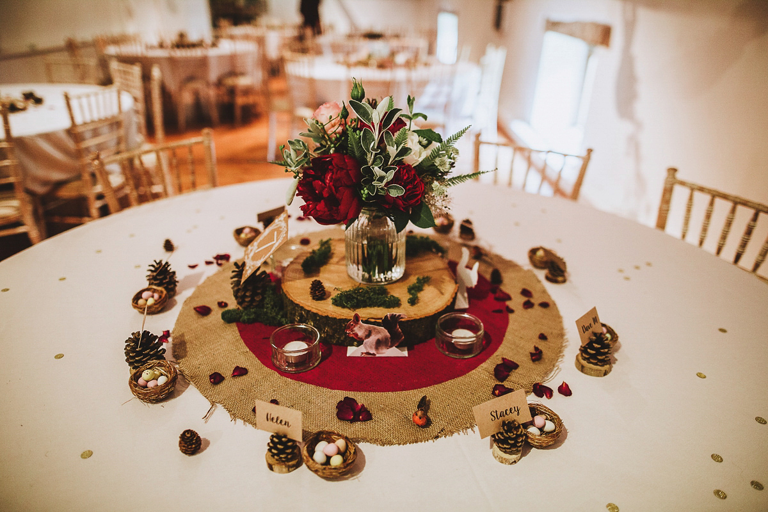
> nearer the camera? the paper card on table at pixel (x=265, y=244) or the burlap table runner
burlap table runner
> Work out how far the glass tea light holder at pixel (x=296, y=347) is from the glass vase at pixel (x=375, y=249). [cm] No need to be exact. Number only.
21
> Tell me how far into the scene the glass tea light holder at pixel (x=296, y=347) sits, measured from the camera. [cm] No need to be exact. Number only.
85
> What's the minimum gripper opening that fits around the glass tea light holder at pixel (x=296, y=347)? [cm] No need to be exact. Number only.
7
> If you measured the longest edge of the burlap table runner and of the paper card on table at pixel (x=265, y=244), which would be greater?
burlap table runner
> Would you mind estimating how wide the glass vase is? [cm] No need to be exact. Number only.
10
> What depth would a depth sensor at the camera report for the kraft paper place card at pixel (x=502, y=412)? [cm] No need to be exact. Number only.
72
